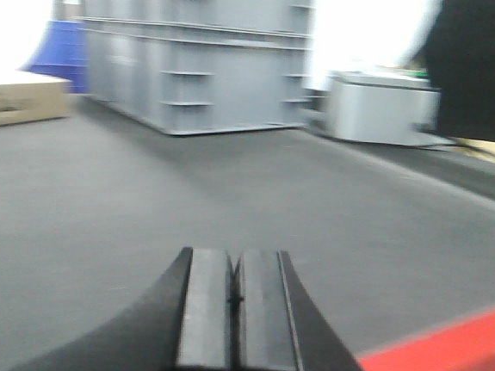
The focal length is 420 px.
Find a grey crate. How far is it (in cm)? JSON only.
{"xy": [186, 79], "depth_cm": 93.4}
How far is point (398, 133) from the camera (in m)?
1.012
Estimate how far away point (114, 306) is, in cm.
36.2
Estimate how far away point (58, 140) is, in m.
0.859
